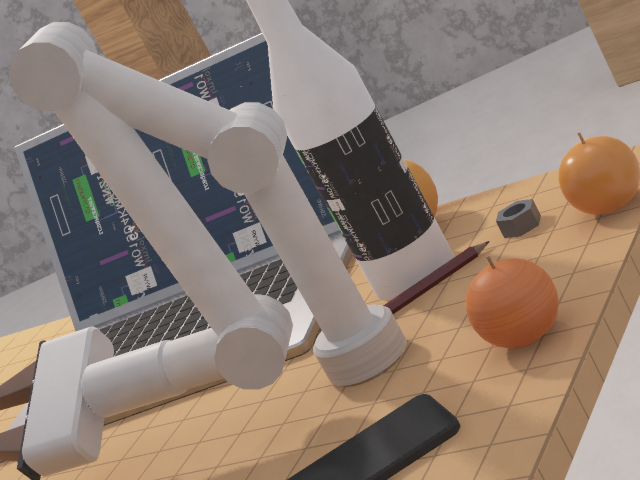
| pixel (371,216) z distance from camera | 1.23 m |
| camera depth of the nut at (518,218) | 1.25 m |
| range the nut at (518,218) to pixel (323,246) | 0.20 m |
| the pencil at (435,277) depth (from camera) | 1.24 m |
